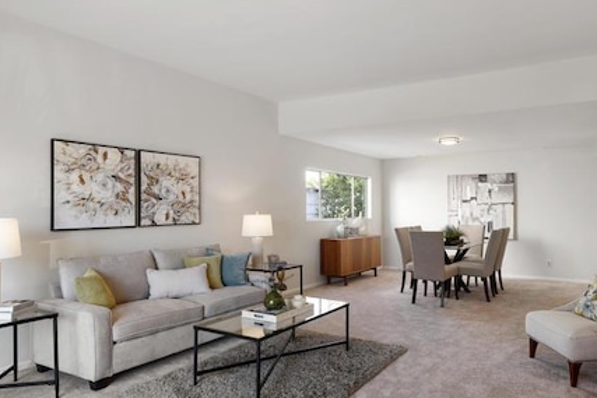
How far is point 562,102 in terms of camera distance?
4.09 m

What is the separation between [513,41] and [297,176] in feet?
11.5

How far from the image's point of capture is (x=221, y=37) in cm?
381

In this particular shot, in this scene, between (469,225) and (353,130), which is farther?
(469,225)

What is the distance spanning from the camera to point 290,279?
20.5 ft

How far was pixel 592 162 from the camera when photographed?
21.7ft

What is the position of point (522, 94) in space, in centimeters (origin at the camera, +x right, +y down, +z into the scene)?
(225, -105, 429)

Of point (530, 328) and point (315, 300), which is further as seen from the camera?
point (315, 300)

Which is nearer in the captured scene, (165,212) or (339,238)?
(165,212)

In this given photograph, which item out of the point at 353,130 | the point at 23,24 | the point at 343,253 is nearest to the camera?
the point at 23,24

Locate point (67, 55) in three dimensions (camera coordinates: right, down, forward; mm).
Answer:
(-1862, -1155, 3900)

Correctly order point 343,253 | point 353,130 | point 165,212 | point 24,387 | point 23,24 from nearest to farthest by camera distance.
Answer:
point 24,387
point 23,24
point 165,212
point 353,130
point 343,253

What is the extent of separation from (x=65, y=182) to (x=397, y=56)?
309cm

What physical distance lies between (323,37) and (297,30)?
247 mm

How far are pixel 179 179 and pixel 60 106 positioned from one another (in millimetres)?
1250

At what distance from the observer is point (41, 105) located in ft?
12.2

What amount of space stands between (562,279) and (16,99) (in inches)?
296

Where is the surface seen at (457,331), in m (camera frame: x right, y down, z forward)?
(1.58, 1.32, 4.09)

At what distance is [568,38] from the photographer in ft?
11.8

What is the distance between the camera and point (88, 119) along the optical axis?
4.04 m

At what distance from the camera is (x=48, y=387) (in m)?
3.06

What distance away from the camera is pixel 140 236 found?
4.37m

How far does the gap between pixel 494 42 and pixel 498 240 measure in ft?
9.53
